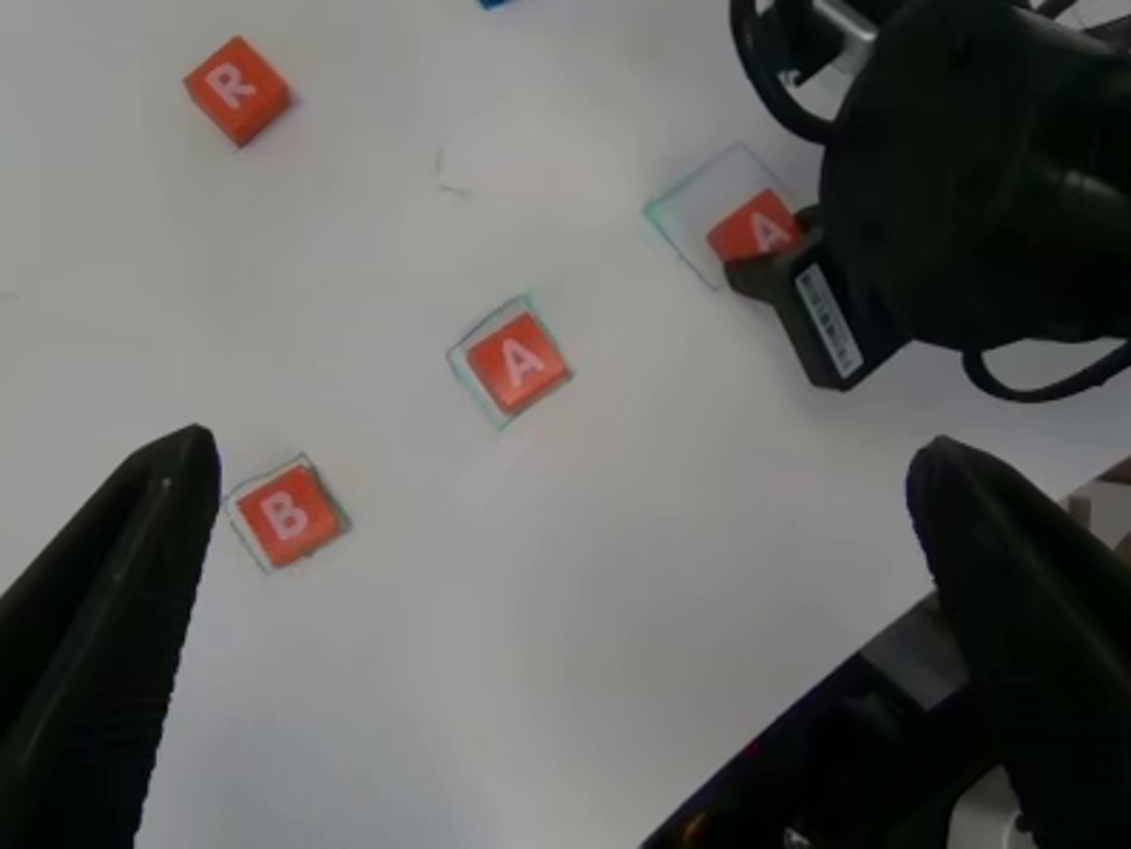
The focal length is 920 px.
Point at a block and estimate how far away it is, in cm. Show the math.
Location: (234, 83)
Opposite edges: (208, 59), (271, 121)
Span in pixels = √((271 − 208)² + (121 − 59)²) = 88 px
Actual span ≈ 3.3 cm
Distance from the camera = focal length × actual span / span in pixels = 920 × 3.3 / 88 = 34.5 cm
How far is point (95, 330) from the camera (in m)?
0.37
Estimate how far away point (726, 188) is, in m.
0.40
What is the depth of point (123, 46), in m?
0.38
